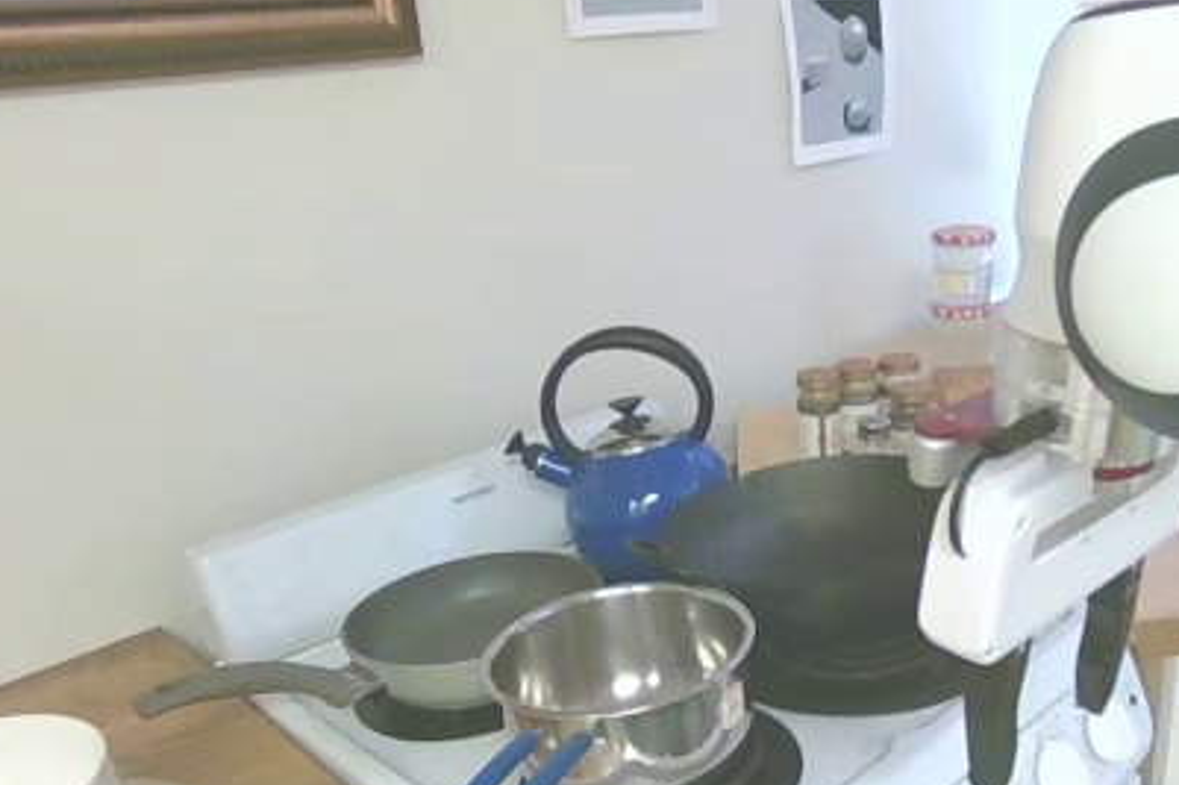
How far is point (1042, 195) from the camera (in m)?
0.468
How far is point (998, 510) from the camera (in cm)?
46.6
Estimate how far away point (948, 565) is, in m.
0.483
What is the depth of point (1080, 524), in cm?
51.3
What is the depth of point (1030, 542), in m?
0.490
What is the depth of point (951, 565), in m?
0.482
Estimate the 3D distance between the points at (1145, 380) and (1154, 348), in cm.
1.3
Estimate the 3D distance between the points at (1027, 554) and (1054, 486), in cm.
3.0
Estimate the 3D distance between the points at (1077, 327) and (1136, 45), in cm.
12.7
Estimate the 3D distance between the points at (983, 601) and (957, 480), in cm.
5.3
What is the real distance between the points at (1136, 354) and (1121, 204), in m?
0.046
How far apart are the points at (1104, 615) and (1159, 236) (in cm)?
29.8
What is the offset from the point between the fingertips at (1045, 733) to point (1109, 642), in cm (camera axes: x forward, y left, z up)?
0.3, -3.4, 4.7
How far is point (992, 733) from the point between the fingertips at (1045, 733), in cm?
5.8
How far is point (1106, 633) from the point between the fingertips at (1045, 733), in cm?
6.1
